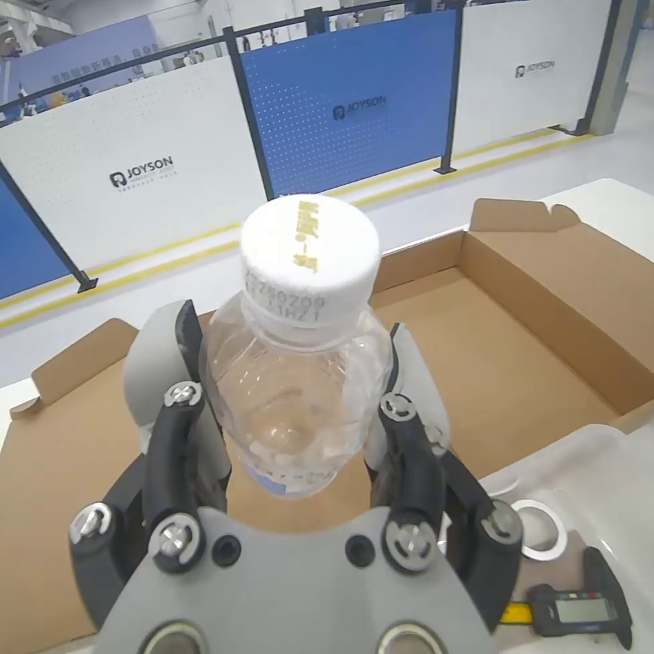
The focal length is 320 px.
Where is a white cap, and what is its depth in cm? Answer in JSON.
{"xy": [309, 252], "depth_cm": 7.7}
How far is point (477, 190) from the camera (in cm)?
216.9
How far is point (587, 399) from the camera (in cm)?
33.5
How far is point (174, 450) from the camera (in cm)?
7.9
